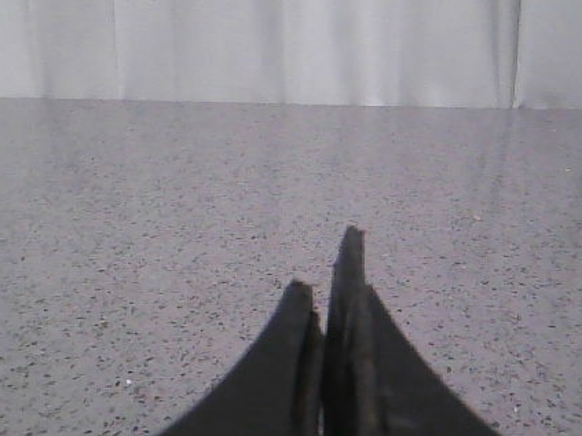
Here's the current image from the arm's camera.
How far off is the point at column 562, row 310 from whoever took this picture? Tell me briefly. -> Maybe 32.8 cm.
How much distance separates the camera from the point at column 523, row 343? Tell me briefly. -> Somewhere near 30.0 cm.
What is the depth value of the point at column 421, row 8? Answer in a sentence. -> The depth is 70.7 cm.
How far away does the point at column 116, row 4 sit from the point where this was shot? Answer in a sentence. -> It's roughly 71.2 cm from the lens.
